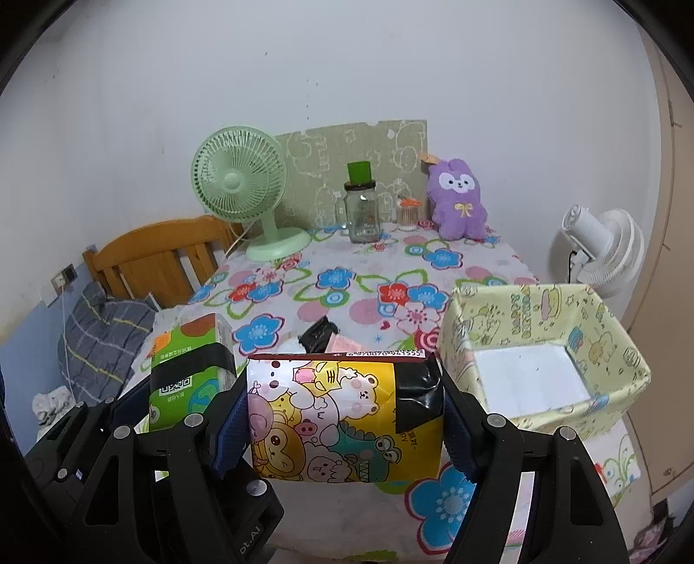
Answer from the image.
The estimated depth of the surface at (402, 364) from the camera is 9 centimetres.
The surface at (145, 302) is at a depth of 86 centimetres.
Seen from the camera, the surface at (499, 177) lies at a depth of 60 centimetres.
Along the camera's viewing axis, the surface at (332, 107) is 56 centimetres out.
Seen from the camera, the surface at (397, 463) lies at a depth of 8 centimetres.
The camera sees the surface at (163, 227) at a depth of 74 centimetres.
